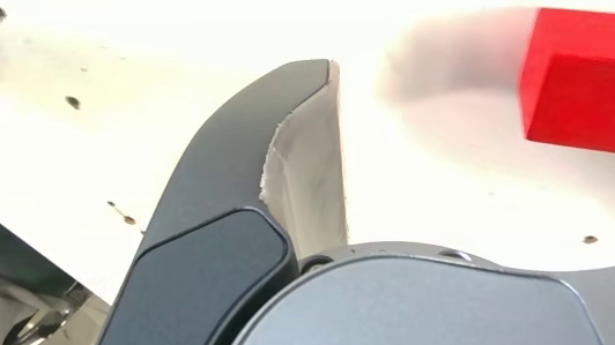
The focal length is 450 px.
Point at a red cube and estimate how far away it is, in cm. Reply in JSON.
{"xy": [598, 68], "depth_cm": 15.6}
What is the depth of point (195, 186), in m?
0.079
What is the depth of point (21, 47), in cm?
28.1
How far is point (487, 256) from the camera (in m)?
0.285
